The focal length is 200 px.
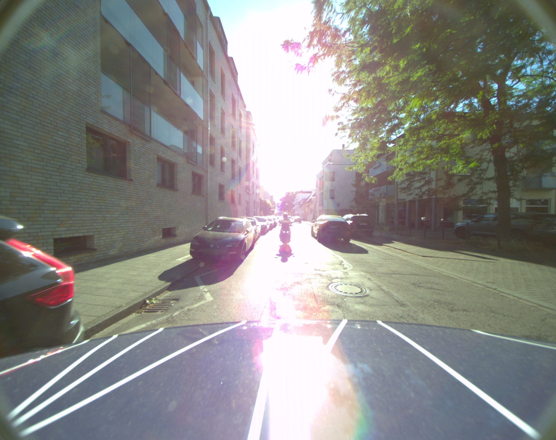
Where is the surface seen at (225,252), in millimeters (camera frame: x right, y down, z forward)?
(-1663, 938, 6012)

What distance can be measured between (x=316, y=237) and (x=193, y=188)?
8.18 meters

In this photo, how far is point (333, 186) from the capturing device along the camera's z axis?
31855mm

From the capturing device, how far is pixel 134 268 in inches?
224

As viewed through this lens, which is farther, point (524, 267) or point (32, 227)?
point (524, 267)

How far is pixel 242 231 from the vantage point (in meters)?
8.27

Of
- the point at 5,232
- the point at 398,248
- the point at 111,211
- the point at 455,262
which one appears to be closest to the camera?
the point at 5,232

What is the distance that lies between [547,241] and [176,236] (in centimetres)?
1639

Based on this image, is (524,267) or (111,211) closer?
(111,211)

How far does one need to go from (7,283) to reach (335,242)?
10.0m

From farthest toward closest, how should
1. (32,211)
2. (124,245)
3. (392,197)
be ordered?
(392,197) > (124,245) > (32,211)

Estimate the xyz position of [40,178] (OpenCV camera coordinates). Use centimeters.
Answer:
(-516, -94, 422)

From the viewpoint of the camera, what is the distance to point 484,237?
1071 centimetres

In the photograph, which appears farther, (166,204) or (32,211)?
(166,204)

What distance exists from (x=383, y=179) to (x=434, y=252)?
60.2 ft

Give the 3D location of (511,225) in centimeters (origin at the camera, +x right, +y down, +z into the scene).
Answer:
(1038, 14, 874)

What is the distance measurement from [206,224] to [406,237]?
15.3m

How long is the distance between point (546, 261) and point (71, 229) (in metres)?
15.6

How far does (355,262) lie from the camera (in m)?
7.63

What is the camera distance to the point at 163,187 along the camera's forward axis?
8535 millimetres

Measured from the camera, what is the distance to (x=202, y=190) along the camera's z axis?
1173cm

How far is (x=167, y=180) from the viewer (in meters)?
8.77

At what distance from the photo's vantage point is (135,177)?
22.1ft
